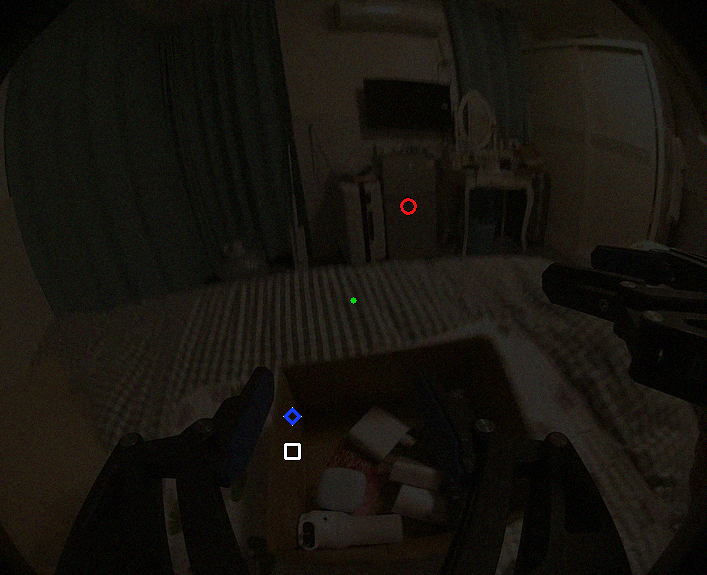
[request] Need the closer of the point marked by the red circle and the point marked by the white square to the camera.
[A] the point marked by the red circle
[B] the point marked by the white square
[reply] [B] the point marked by the white square
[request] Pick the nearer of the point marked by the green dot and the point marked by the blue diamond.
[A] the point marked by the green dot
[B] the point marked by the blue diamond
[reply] [B] the point marked by the blue diamond
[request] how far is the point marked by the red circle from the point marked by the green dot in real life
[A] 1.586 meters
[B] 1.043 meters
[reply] [A] 1.586 meters
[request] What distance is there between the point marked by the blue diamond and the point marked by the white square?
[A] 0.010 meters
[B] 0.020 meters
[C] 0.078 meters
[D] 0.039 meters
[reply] [D] 0.039 meters
